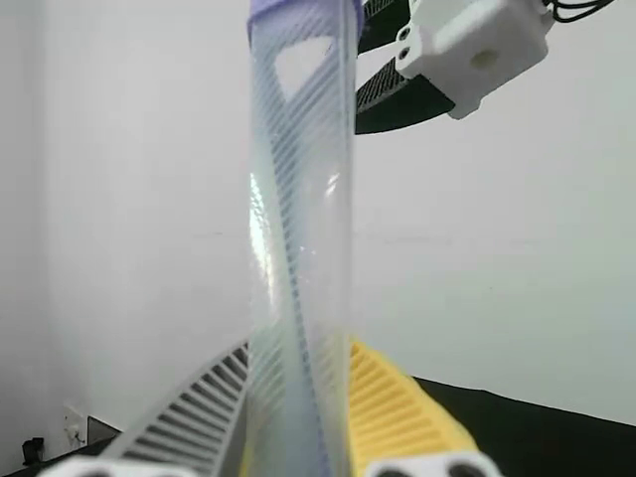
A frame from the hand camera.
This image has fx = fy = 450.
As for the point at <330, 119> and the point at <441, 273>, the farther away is the point at <441, 273>.
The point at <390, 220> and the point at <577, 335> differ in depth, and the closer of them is the point at <577, 335>.
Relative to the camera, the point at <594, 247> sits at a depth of 0.48 meters.
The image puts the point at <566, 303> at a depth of 0.50 meters.
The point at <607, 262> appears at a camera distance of 0.47 meters.
